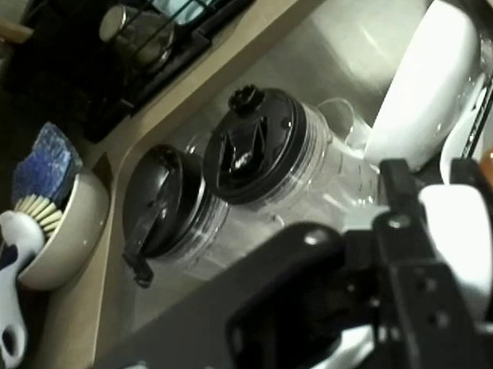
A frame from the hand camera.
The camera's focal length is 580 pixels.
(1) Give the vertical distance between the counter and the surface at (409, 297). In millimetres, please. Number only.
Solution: 162
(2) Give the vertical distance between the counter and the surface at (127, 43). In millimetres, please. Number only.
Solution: 59
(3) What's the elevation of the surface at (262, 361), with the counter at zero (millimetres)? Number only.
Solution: 163
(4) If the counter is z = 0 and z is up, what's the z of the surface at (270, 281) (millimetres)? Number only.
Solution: 168
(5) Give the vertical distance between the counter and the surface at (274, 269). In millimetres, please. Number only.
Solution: 166
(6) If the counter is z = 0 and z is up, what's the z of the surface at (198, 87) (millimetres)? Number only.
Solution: 0
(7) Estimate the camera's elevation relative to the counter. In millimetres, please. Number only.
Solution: 238
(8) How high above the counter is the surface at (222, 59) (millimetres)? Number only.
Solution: 0
